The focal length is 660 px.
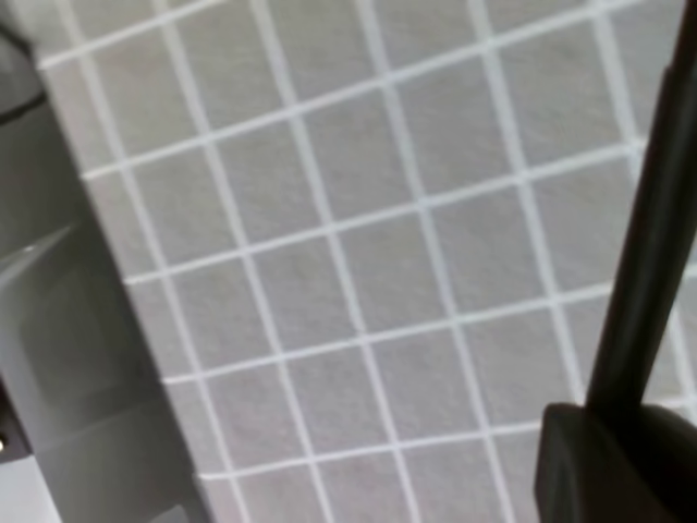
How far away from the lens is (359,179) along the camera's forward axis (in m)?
0.251

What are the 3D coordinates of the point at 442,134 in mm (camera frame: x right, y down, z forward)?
(38, -53, 238)

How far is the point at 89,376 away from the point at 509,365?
0.281 m

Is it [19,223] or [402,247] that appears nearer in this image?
[402,247]

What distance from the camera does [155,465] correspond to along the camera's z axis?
1.810 ft

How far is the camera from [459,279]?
0.827 feet

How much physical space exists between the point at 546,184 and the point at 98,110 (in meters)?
0.177

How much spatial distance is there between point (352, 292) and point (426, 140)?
0.217 ft

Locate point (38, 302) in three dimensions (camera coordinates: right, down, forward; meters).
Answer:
(-0.172, 0.012, 0.385)

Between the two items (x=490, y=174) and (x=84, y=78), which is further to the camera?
(x=84, y=78)

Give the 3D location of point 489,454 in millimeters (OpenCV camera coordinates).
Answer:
(62, 70, 270)

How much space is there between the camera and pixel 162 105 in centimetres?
26.3

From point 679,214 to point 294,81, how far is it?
18.5 centimetres

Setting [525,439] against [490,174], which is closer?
[490,174]

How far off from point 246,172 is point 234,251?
0.033 meters

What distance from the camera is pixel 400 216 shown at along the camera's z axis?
0.251 meters

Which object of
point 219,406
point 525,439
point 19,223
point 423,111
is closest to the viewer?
point 423,111

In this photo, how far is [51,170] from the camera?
0.519 metres

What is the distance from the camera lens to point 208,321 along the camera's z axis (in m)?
0.285

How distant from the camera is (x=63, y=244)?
460mm

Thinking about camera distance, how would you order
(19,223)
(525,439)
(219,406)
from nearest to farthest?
(525,439)
(219,406)
(19,223)

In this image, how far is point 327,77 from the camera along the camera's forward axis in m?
0.243

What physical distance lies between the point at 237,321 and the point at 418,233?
8.7 cm
